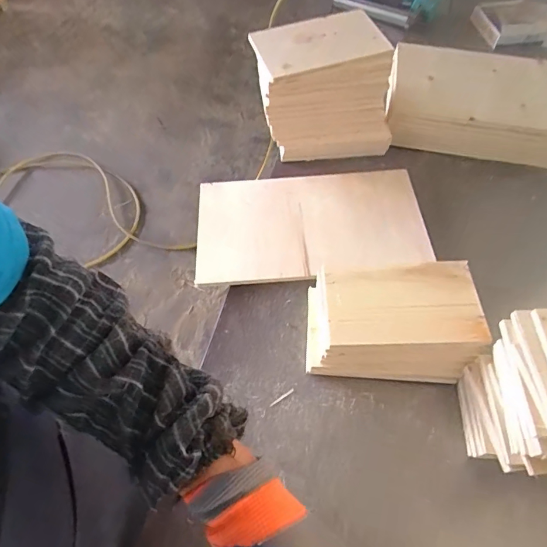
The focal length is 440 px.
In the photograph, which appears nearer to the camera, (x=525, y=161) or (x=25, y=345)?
(x=25, y=345)

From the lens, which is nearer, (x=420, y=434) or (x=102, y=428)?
(x=102, y=428)

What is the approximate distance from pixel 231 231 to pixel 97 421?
1.323 ft

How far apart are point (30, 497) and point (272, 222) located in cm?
46.3

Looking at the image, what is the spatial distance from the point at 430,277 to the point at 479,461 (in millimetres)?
217

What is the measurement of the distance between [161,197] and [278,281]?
1252 mm

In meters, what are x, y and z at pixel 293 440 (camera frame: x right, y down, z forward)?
(0.023, 0.194, 0.514)

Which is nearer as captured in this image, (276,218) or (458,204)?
(276,218)

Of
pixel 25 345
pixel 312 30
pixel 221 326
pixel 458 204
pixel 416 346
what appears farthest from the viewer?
pixel 458 204

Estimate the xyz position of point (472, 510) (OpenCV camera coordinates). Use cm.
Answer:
(21.7, 25.9, 48.4)

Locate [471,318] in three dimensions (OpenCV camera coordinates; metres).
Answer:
(0.230, 0.053, 0.515)

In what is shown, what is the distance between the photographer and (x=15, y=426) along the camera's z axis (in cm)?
35.6

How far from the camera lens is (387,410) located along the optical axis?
533 mm

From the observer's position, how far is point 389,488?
496mm

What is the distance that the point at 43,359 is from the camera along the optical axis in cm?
30.5

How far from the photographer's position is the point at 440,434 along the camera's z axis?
1.721 ft

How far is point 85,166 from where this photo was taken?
1.840 m

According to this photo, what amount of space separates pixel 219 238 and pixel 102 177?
1.328 metres

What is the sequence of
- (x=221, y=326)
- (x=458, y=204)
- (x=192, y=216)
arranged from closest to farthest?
1. (x=221, y=326)
2. (x=458, y=204)
3. (x=192, y=216)

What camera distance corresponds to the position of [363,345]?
50.3cm

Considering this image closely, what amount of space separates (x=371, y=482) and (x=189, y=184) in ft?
4.715

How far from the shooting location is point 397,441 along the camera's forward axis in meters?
0.520

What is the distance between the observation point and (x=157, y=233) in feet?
5.472
